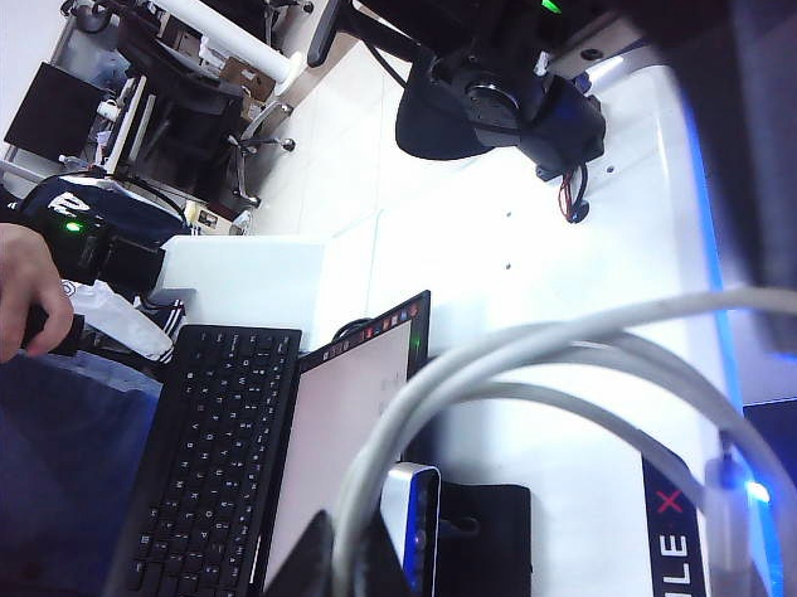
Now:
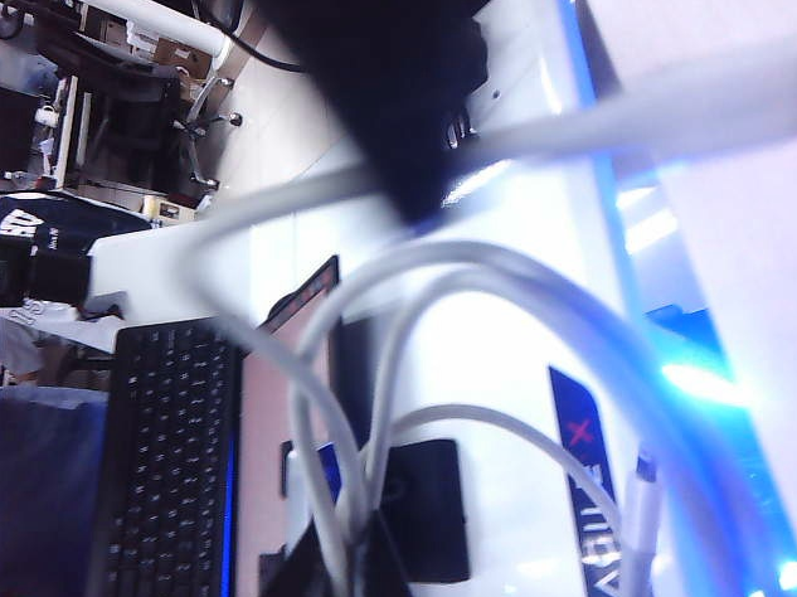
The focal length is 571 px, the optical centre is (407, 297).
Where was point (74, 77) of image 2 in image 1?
[144, 78]
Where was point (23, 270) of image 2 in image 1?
[102, 252]
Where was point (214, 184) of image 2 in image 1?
[256, 201]
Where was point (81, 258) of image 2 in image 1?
[155, 251]
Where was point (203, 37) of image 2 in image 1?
[271, 62]
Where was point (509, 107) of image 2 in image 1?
[623, 185]
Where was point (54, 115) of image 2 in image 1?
[116, 110]
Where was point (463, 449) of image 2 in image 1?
[537, 499]
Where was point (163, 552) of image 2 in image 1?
[193, 551]
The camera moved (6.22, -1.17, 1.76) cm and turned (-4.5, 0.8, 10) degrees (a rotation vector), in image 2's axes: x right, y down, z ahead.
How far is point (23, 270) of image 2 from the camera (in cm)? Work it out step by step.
Same point in image 1: (102, 252)
Lens distortion: small
Without the rotation = (102, 252) rotated by (4.5, -0.8, -10) degrees = (83, 262)
Disparity in x = 83 - 23 = 60 px
Pixels from centre = 83 - 407 = -324 px
Depth = (focal length * move right - pixels from centre * move ahead) / disparity = (571 * 6.22 - (-324) * 1.76) / 60 = (3551.62 - (-570.24)) / 60 = 4121.86 / 60 = 68.7 cm
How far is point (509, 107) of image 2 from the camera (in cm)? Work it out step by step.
Same point in image 1: (623, 185)
Lens distortion: small
Without the rotation = (623, 185) rotated by (4.5, -0.8, -10) degrees = (591, 102)
Disparity in x = 591 - 509 = 82 px
Pixels from centre = 591 - 407 = 184 px
Depth = (focal length * move right - pixels from centre * move ahead) / disparity = (571 * 6.22 - 184 * 1.76) / 82 = (3551.62 - 323.84) / 82 = 3227.78 / 82 = 39.4 cm
